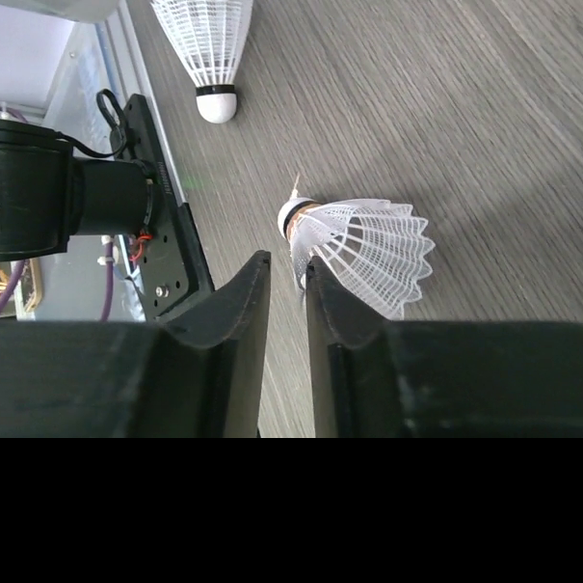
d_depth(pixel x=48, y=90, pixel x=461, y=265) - 16 inches
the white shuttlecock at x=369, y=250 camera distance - 7 inches
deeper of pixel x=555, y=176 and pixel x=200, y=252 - Pixel x=200, y=252
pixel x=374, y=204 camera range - 7 inches
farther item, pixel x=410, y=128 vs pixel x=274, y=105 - Pixel x=274, y=105
